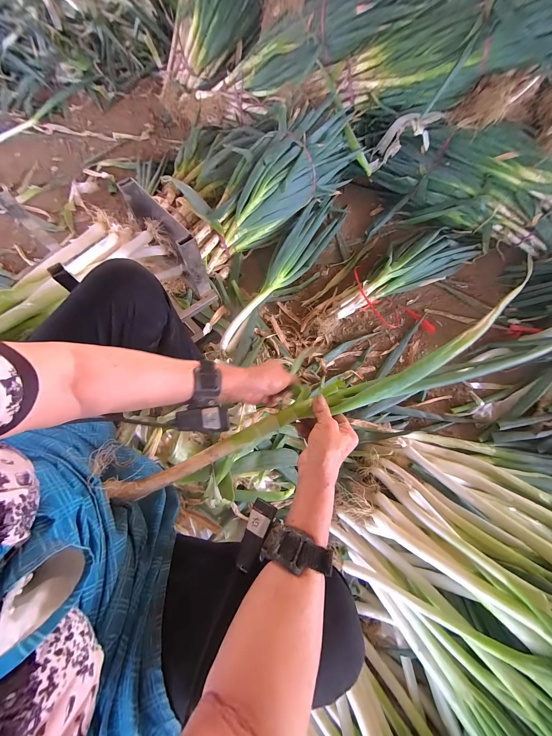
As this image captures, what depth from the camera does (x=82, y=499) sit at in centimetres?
27.5

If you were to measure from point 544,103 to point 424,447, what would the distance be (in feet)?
4.156

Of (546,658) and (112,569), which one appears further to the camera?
(546,658)

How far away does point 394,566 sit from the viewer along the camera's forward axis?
1.844ft

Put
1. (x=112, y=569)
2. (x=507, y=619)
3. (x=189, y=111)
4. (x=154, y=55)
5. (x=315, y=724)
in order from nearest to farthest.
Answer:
(x=112, y=569)
(x=507, y=619)
(x=315, y=724)
(x=189, y=111)
(x=154, y=55)

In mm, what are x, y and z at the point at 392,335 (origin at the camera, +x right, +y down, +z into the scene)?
(429, -118, 899)

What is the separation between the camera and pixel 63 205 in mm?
1039

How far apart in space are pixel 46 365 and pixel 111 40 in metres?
2.181

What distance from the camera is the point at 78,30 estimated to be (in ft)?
4.308

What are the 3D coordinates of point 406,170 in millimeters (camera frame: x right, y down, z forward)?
(537, -816, 1010)

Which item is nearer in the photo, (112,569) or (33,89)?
(112,569)

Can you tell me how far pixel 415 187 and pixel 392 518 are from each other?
4.045 feet

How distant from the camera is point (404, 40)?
2.741 feet

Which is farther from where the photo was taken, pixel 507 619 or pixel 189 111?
pixel 189 111

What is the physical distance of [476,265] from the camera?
1.021m

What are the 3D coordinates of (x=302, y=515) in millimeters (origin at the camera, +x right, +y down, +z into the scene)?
(30, 166, 276)

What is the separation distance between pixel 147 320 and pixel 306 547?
0.409 metres

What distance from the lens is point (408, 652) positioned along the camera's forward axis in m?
0.544

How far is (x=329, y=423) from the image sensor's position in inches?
12.74

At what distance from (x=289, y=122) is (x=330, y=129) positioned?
152mm

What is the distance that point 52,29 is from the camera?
1312 mm

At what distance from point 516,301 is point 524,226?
31.1cm

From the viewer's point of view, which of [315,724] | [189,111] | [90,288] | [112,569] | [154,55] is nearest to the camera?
[112,569]
